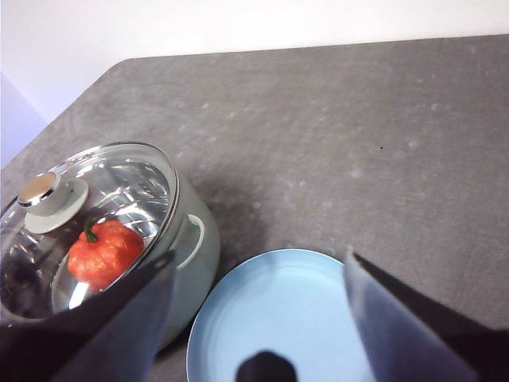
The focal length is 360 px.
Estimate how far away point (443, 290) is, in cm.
35.7
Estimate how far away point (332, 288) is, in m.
0.39
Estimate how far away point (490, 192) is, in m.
0.41
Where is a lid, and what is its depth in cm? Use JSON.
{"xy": [131, 181], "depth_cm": 47.2}
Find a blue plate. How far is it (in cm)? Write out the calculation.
Position in the image: (280, 304)
Edges: (280, 250), (280, 356)
Span in the image = 356 - 250 = 106 px
Actual span ≈ 11.0 cm
Distance from the camera = focal length * actual span / span in the image = 360 * 11.0 / 106 = 37.4 cm
